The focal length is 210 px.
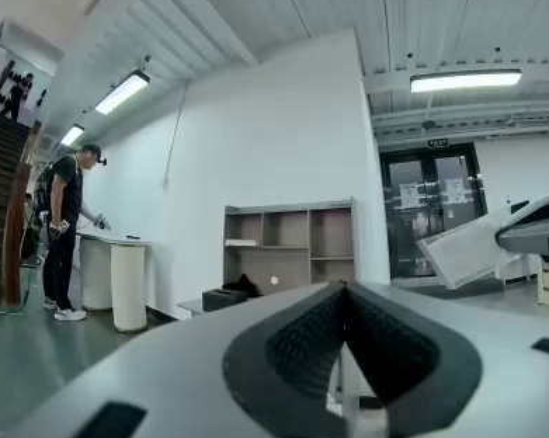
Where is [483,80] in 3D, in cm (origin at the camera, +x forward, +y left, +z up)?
(105.1, -189.2, 125.3)

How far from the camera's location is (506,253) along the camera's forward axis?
0.521 ft

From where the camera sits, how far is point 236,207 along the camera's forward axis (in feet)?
5.548

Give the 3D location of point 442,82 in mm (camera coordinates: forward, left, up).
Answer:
(1256, -1496, 1243)

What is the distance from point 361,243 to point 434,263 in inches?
40.35

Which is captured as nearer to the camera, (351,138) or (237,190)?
(351,138)

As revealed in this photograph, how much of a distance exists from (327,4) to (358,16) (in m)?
0.298

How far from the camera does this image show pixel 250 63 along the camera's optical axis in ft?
5.793

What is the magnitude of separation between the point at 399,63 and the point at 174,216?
2829 millimetres

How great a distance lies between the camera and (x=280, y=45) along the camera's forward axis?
1.695 metres

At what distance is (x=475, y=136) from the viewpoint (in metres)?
2.522

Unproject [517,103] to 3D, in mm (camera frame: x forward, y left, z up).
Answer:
(1377, -3310, 1508)

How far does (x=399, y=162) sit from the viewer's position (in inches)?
134.05

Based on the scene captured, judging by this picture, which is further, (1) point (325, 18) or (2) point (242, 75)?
(2) point (242, 75)

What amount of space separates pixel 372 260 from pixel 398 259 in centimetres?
278.7

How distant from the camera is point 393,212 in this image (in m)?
3.440

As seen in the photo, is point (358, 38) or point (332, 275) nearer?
point (332, 275)

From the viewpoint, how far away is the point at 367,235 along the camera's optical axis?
3.862 feet

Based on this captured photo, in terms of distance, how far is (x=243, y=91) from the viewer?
1826mm

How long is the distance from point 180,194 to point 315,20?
6.653 feet

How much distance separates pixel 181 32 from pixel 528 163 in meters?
5.659
